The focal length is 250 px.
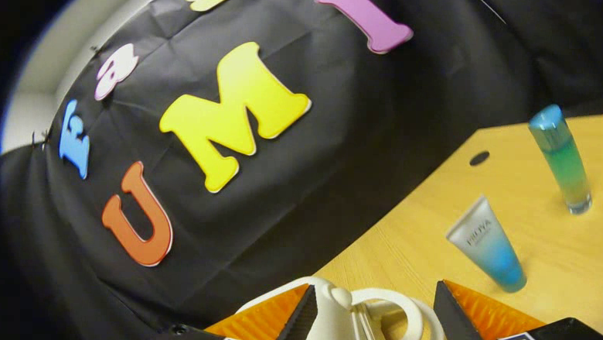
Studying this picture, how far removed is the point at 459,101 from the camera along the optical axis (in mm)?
496

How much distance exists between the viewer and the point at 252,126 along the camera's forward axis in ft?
1.873

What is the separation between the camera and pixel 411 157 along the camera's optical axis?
0.528 meters

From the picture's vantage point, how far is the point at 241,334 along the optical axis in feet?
0.261

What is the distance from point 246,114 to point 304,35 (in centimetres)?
26.9

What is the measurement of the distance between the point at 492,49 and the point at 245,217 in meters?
0.813

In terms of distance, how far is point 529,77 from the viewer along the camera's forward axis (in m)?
0.402

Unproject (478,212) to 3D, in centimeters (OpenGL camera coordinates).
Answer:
(11.5, -3.2, -12.9)

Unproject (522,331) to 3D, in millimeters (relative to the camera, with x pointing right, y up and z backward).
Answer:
(78, -74, -44)

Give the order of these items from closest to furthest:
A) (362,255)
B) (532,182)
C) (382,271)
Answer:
1. (532,182)
2. (382,271)
3. (362,255)

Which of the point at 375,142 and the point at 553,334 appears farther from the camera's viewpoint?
the point at 375,142

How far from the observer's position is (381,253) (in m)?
0.438

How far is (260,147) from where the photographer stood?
0.567m

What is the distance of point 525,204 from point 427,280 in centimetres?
19.7

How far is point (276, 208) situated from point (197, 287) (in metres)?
0.380

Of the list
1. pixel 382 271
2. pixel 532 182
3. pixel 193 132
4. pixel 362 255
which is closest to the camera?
pixel 532 182

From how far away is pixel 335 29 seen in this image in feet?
1.756

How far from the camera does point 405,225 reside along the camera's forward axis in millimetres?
458

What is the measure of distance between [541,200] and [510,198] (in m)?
0.061

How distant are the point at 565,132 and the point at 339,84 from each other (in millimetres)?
482

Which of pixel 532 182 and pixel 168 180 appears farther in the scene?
pixel 168 180

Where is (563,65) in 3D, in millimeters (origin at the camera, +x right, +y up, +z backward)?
(646, 353, -304)

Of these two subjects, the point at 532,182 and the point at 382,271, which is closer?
the point at 532,182
